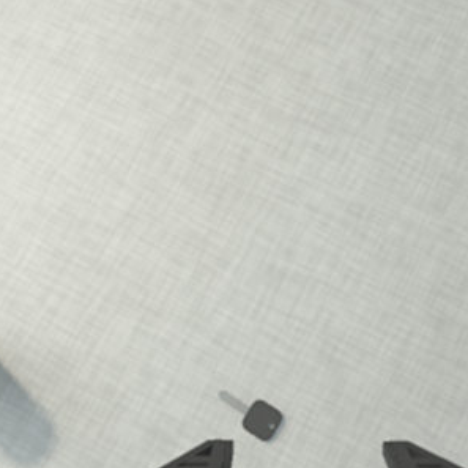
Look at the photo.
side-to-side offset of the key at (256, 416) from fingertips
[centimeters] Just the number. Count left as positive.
+1.9
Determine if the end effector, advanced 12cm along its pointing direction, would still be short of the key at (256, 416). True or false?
true
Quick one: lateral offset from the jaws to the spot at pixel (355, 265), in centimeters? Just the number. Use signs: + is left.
-5.0
